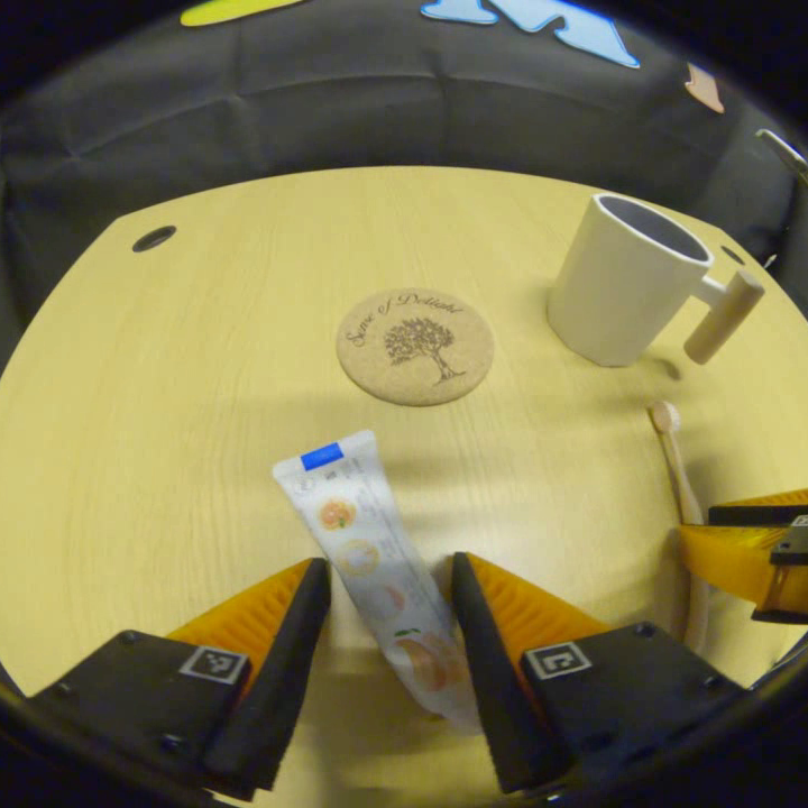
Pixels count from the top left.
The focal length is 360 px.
Is the round cork coaster nearer the camera than the white ceramic cup, or is it the reverse? The white ceramic cup.
Report the depth value at the white plastic toothpaste tube. (in inches) About 6.6 inches.
For a 7 inches opening, is the round cork coaster narrow enough? (yes/no) Yes.
The toothbrush seen at (667, 419) — depth, in inches? About 7.1 inches.
